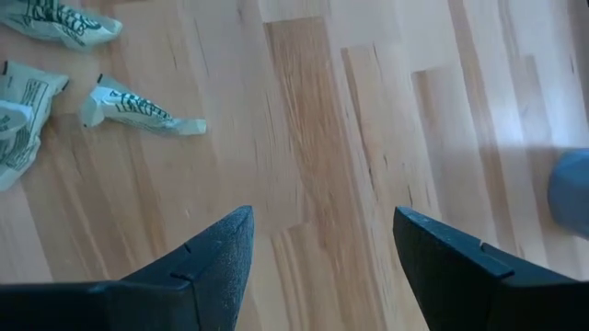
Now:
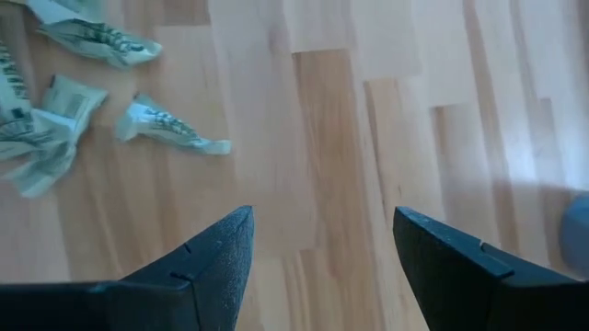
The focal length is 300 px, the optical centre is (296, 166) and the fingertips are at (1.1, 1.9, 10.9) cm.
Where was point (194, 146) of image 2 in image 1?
[166, 127]
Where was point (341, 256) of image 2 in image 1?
[331, 229]
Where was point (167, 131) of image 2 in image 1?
[135, 113]
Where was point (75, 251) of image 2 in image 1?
[51, 245]
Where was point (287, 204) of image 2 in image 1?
[271, 181]
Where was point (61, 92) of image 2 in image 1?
[15, 79]
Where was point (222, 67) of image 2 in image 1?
[190, 41]
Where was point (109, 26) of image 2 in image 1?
[60, 3]
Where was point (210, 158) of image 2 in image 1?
[185, 139]
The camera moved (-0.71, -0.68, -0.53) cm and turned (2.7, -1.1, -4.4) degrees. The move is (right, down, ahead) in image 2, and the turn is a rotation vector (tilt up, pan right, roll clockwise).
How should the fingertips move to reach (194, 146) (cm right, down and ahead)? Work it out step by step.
Match in image 1: (166, 127)
Lens distortion: small
Without the rotation = (166, 127) rotated by (-2.7, 1.1, 4.4) degrees = (176, 132)
Shift in x = 176 - 194 = -18 px
Pixels from centre = 176 - 296 = -120 px
Depth = (focal length * move right - pixels from centre * move ahead) / shift = (300 * (-0.71) - (-120) * (-0.53)) / (-18) = (-213 - 63.6) / (-18) = -276.6 / (-18) = 15.4 cm
Right of the camera = (x - centre x) * depth / focal length = (194 - 296) * 15.4 / 300 = -5.2 cm
Down from the camera = (y - centre y) * depth / focal length = (146 - 166) * 15.4 / 300 = -1.0 cm
From the fingertips = (right, down, depth) - fingertips = (-5.2, -1.0, 15.4) - (1.1, 1.9, 10.9) = (-6.3, -2.9, 4.5) cm
Between the fingers? no
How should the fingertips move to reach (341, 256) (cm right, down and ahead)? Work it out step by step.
Match in image 1: (331, 229)
Lens distortion: small
Without the rotation = (331, 229) rotated by (-2.7, 1.1, 4.4) degrees = (332, 247)
Shift in x = 332 - 341 = -9 px, too small to triangulate
Depth by eye ~ 18.5 cm
Right of the camera = (x - centre x) * depth / focal length = (341 - 296) * 18.5 / 300 = 2.8 cm
Down from the camera = (y - centre y) * depth / focal length = (256 - 166) * 18.5 / 300 = 5.5 cm
From the fingertips = (right, down, depth) - fingertips = (2.8, 5.5, 18.5) - (1.1, 1.9, 10.9) = (1.7, 3.6, 7.6) cm
Between the fingers? no
